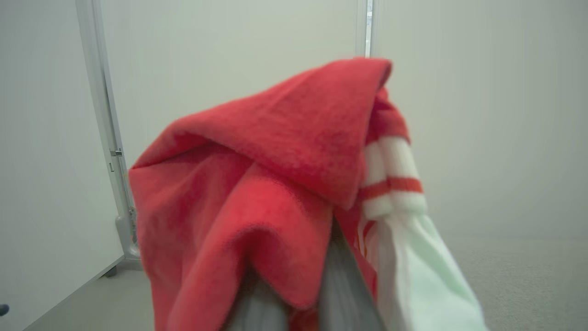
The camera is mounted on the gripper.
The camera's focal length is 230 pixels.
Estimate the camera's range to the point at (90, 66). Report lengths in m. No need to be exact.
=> 0.78 metres.
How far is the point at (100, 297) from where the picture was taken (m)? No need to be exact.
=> 0.80 metres.
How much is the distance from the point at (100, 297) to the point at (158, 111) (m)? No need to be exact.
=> 0.73 metres.
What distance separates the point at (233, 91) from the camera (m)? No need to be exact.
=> 0.85 metres.
